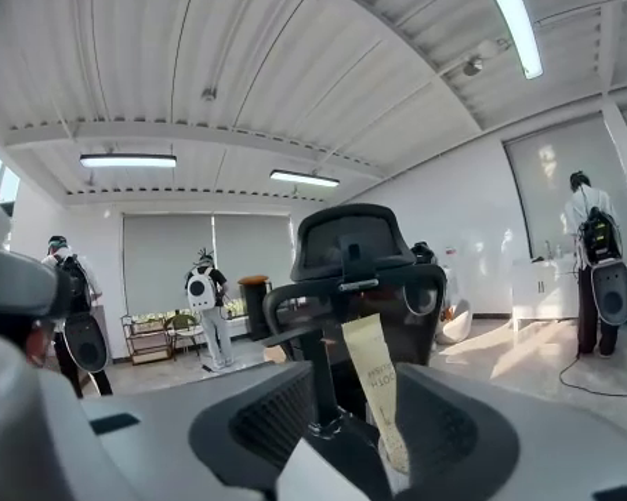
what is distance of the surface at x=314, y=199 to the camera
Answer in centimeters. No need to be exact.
approx. 473 centimetres
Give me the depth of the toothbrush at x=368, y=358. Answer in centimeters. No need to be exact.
approx. 16 centimetres
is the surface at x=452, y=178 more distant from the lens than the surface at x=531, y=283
yep
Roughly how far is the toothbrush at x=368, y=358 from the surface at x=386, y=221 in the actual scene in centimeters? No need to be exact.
approx. 45 centimetres
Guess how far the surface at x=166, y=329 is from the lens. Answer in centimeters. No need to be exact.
approx. 315 centimetres
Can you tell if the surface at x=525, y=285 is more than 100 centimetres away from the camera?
yep
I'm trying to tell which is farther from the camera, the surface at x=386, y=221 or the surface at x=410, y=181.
the surface at x=410, y=181
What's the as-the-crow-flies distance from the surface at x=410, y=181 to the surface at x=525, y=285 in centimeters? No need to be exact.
approx. 248 centimetres
